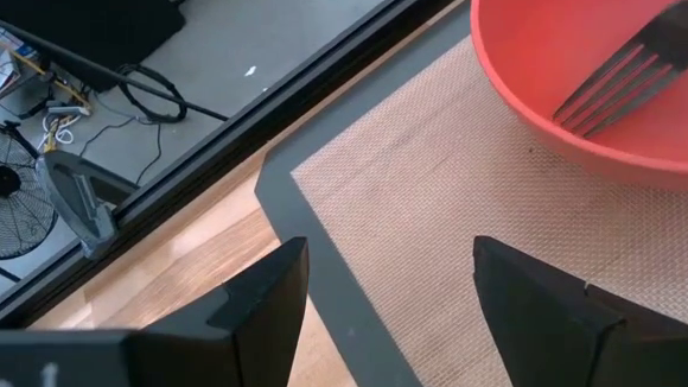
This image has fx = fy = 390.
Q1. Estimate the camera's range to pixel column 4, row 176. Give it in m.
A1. That's 1.39 m.

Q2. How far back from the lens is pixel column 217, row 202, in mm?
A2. 256 mm, roughly.

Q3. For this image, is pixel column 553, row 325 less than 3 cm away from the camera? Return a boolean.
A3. False

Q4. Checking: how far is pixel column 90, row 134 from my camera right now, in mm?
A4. About 1872 mm.

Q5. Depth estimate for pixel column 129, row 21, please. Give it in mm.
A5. Maybe 1869 mm.

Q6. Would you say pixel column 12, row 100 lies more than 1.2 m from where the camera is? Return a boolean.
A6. True

